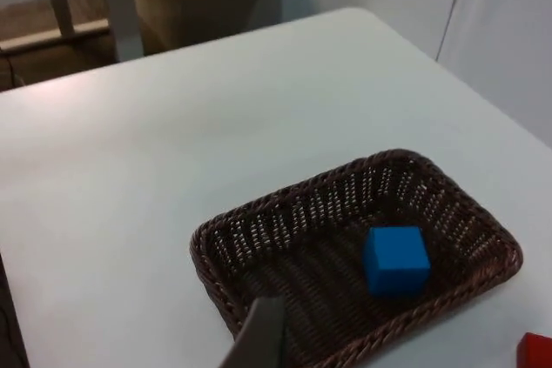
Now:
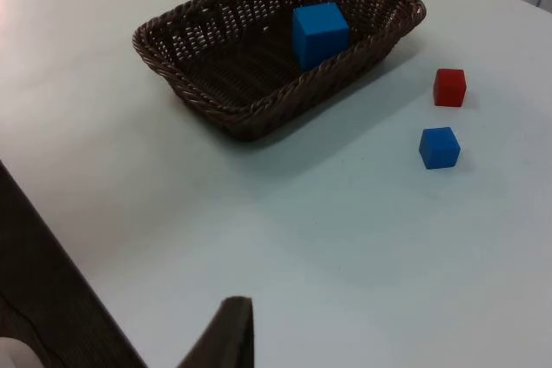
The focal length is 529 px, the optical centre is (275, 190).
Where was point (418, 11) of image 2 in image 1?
[513, 258]
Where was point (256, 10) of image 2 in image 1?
[330, 206]
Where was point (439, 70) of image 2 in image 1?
[527, 335]
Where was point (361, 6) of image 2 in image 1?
[447, 222]
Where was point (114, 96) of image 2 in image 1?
[160, 282]
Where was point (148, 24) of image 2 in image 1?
[211, 224]
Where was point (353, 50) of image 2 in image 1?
[433, 307]
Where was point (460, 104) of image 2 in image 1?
out of view
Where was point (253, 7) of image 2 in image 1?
[327, 203]
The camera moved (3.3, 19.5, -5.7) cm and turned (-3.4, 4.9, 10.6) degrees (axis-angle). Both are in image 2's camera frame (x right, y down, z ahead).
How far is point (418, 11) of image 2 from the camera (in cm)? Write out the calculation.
Same point in image 1: (513, 258)
Lens distortion: small
Without the rotation = (513, 258) rotated by (3.4, -4.9, -10.6) degrees = (465, 186)
Shift in y = 186 - 11 = 175 px
Pixels from centre = 186 - 190 = -4 px
Depth = (focal length * move down - pixels from centre * move ahead) / shift = (529 * 19.5 - (-4) * (-5.7)) / 175 = (10315.5 - 22.8) / 175 = 10292.7 / 175 = 58.8 cm
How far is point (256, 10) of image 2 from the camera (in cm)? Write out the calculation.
Same point in image 1: (330, 206)
Lens distortion: small
Without the rotation = (330, 206) rotated by (3.4, -4.9, -10.6) degrees = (284, 169)
Shift in y = 169 - 10 = 159 px
Pixels from centre = 169 - 190 = -21 px
Depth = (focal length * move down - pixels from centre * move ahead) / shift = (529 * 19.5 - (-21) * (-5.7)) / 159 = (10315.5 - 119.7) / 159 = 10195.8 / 159 = 64.1 cm
